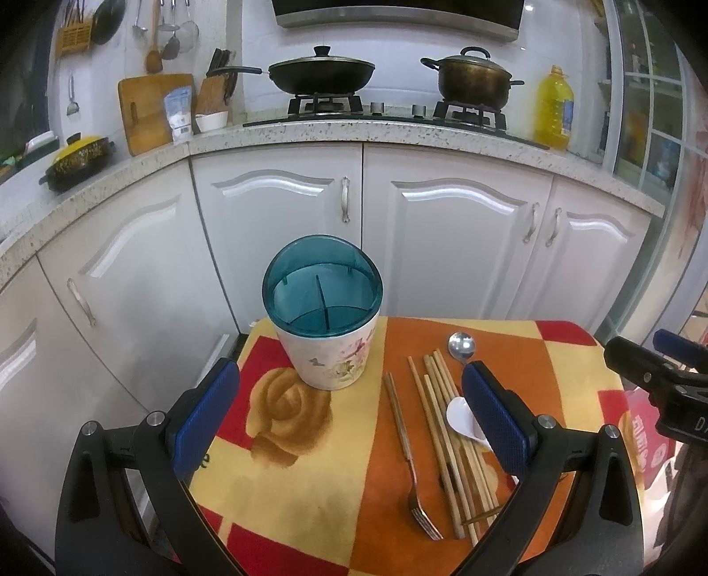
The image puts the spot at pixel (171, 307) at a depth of 59.5 cm.
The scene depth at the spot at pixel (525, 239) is 56.4 cm.
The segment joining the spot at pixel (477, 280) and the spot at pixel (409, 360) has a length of 42.9 cm.
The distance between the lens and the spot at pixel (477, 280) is 66.7 cm.
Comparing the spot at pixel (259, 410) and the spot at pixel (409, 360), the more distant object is the spot at pixel (409, 360).
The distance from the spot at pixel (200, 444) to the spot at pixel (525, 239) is 71.2 cm.
